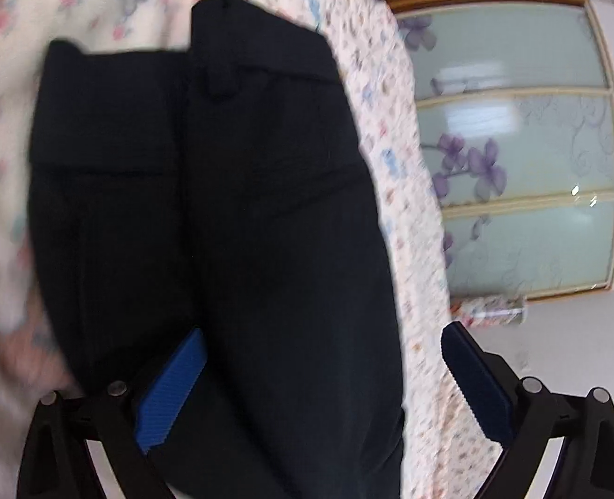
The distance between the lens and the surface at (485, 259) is 2065 millimetres.
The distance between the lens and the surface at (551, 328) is 1634 millimetres.
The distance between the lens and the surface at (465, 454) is 945 millimetres.
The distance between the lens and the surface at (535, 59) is 1226 millimetres.
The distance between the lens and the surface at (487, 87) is 1517 millimetres.
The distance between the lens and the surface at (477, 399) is 73 millimetres.
